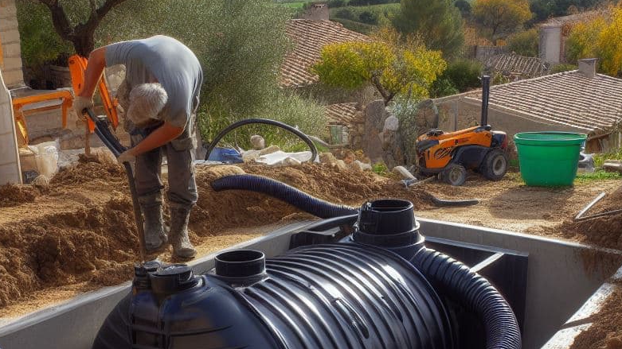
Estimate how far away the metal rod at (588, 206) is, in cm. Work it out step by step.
Edge pixels: (575, 220), (604, 191)
Physical span ≈ 40.9 cm
Span in pixels = √((604 − 575)² + (220 − 191)²) = 41 px
Focal length ≈ 830 px
Distance from the camera = focal length × physical span / span in pixels = 830 × 40.9 / 41 = 828.0 cm
